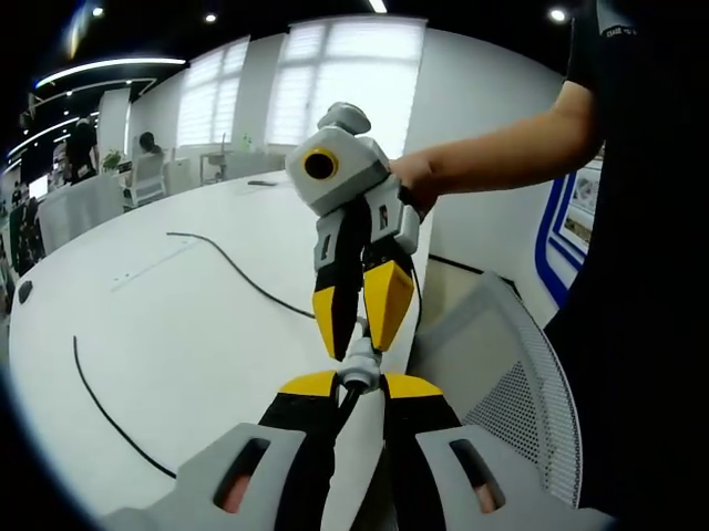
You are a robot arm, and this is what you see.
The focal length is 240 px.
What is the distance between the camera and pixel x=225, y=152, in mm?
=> Approximately 2786 mm.
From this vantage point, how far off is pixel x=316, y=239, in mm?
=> Estimated at 663 mm.
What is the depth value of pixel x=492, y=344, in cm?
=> I'd say 24.3 cm.
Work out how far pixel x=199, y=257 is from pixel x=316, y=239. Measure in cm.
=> Roughly 32.7 cm.
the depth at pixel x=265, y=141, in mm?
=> The depth is 2681 mm.
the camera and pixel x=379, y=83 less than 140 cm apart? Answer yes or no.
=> No
